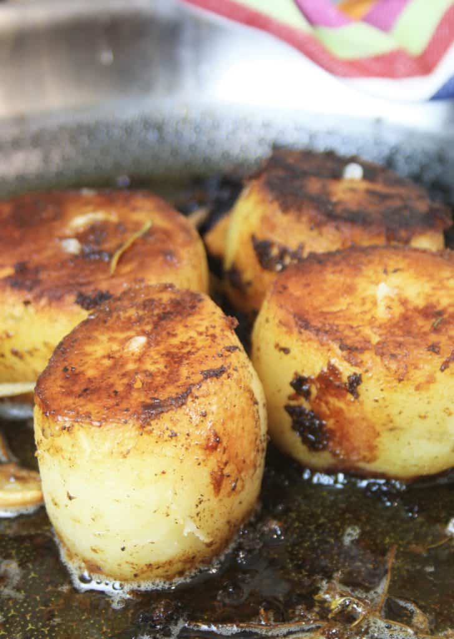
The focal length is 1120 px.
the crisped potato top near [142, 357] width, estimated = 0.046 meters
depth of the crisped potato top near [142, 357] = 0.246 meters
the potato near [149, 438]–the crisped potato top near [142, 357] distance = 0.022 meters
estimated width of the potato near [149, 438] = 0.050 meters
